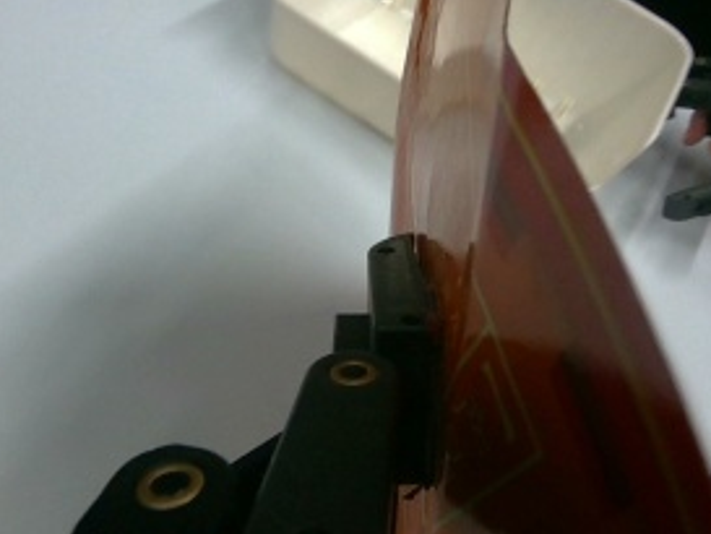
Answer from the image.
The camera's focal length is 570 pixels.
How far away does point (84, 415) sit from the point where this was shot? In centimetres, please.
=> 23.1 centimetres
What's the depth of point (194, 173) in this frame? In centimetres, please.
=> 30.7 centimetres
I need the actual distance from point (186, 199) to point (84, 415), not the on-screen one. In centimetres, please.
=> 11.9 centimetres
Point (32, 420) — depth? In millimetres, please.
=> 225 millimetres
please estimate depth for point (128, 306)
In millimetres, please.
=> 259 millimetres
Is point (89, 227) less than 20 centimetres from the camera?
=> nope
